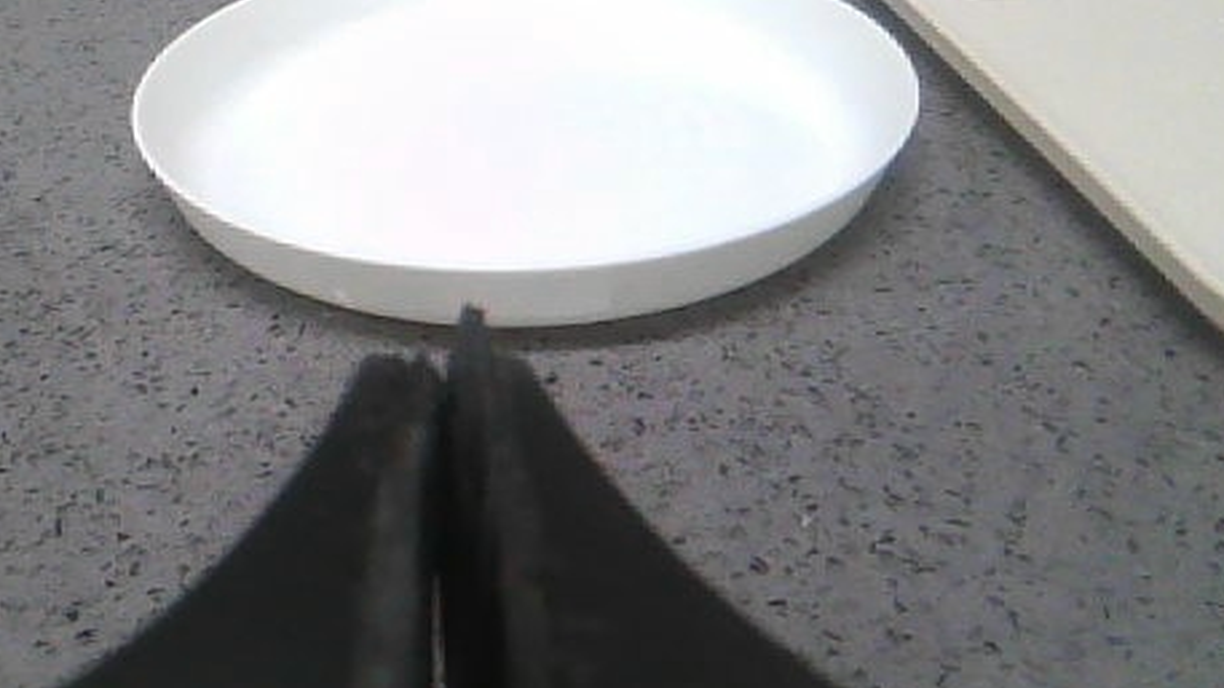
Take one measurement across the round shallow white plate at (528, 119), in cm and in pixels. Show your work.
Real size ≈ 17.1 cm
Edges: (138, 152), (917, 116)
Apparent size = √((917 − 138)² + (152 − 116)²) = 780 px
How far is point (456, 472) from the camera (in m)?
0.107
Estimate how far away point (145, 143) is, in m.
0.290
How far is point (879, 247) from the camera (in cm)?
27.8
